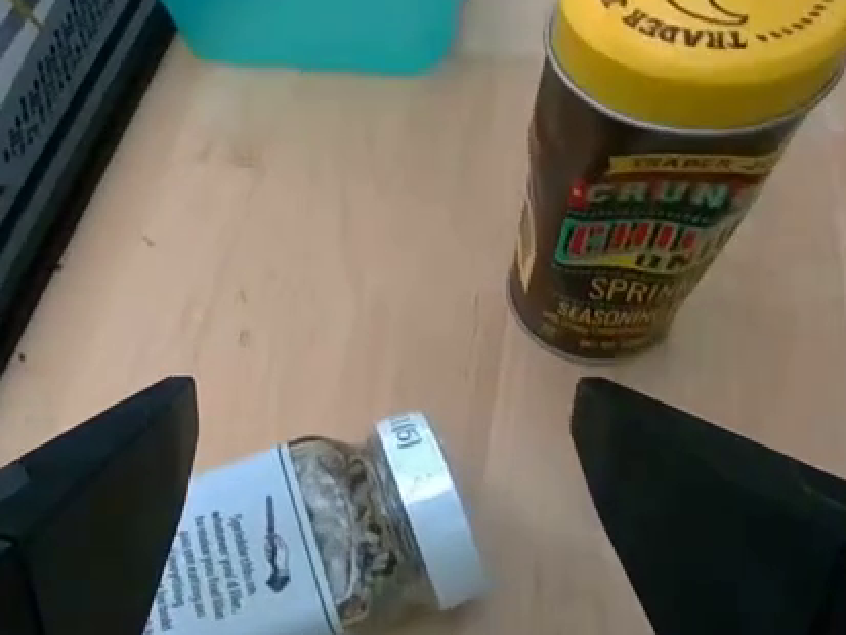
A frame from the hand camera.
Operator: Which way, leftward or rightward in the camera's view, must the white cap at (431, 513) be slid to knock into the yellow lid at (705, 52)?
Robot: rightward
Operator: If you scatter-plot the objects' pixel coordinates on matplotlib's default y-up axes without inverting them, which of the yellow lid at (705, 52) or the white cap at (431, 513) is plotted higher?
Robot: the white cap
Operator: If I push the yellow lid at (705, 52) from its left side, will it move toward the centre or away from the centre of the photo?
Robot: away from the centre
